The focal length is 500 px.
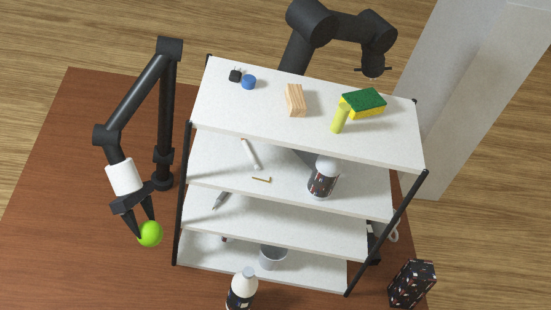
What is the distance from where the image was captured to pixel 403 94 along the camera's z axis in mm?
2812

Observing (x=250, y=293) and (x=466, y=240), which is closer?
(x=250, y=293)

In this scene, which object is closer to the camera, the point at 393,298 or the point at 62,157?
the point at 393,298

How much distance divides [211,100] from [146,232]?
401 mm

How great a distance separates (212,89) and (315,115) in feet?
0.777

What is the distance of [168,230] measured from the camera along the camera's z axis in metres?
1.517

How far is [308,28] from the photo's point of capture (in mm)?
1250

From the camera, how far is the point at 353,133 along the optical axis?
3.653ft

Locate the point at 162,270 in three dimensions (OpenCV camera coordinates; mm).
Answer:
(-323, 328, 1425)

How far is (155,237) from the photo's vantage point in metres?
1.266

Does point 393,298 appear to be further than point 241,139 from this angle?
Yes

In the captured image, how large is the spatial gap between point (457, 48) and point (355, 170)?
1.253 meters

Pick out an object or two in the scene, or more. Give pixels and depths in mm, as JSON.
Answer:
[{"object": "bottle", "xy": [242, 290], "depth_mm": 1281}, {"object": "cylinder", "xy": [248, 82], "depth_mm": 1125}, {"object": "box", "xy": [411, 283], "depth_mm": 1387}]

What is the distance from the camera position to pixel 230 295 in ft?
4.366

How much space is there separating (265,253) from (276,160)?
374 mm

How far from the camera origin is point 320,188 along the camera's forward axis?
117.1 centimetres

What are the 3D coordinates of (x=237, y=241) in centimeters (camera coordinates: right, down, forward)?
(-11.7, 26.3, 152.3)

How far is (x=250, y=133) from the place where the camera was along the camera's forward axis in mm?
1047
